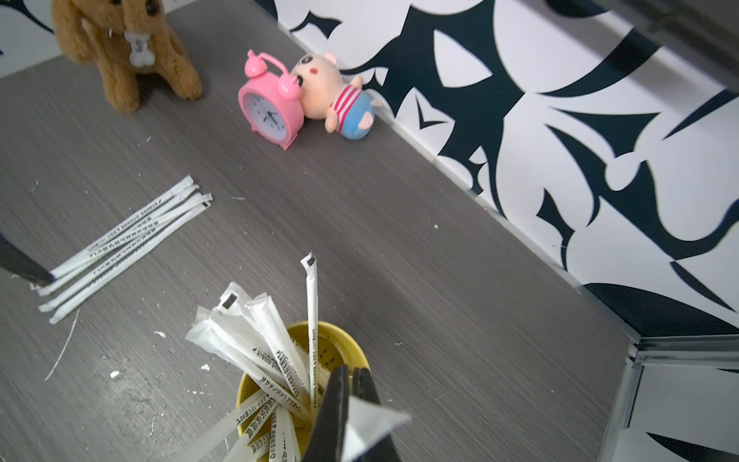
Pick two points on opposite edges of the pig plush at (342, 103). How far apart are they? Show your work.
True span ≈ 15.8 cm
Endpoints: (296, 65), (370, 127)
Span in pixels = sqrt((370 - 296)^2 + (127 - 65)^2) = 97 px
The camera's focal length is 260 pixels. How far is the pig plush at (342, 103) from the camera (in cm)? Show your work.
Distance from the camera = focal length * true span / span in pixels = 260 * 15.8 / 97 = 42.4 cm
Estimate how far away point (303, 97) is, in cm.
44.2
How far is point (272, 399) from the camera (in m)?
0.240
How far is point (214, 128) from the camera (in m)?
0.477
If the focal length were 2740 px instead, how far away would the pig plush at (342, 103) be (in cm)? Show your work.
Distance from the camera = focal length * true span / span in pixels = 2740 * 15.8 / 97 = 446.3 cm
